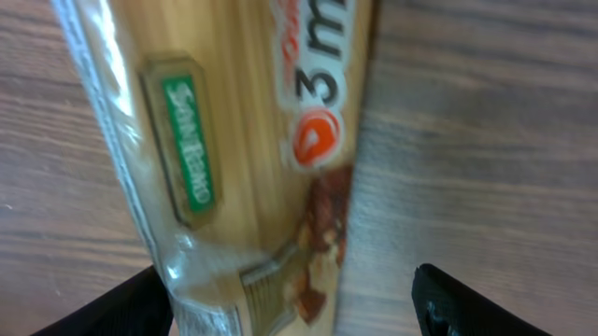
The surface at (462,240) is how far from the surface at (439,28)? About 9 cm
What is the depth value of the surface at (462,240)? About 13 cm
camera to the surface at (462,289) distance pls About 7 cm
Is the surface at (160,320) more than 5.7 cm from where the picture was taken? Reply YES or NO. YES
